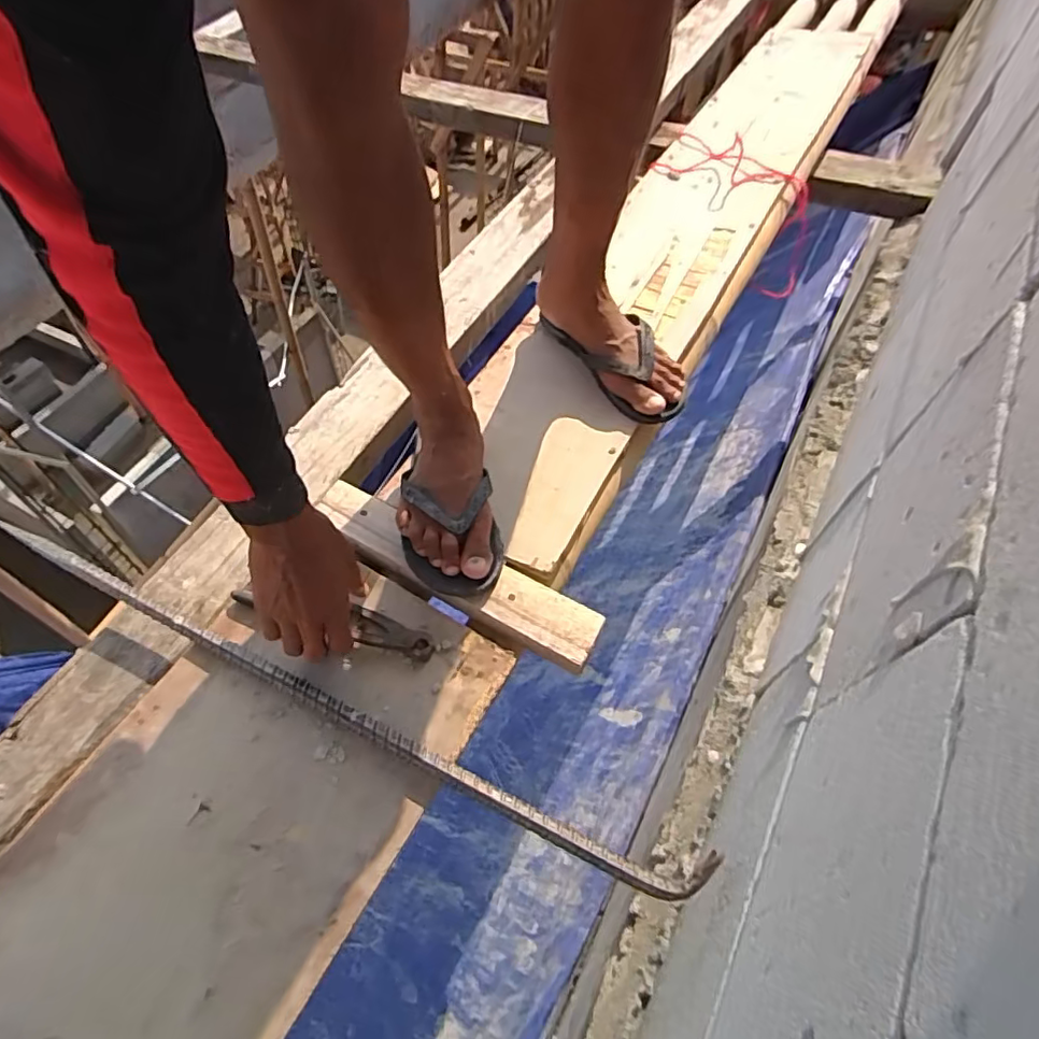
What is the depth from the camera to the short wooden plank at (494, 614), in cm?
66.0
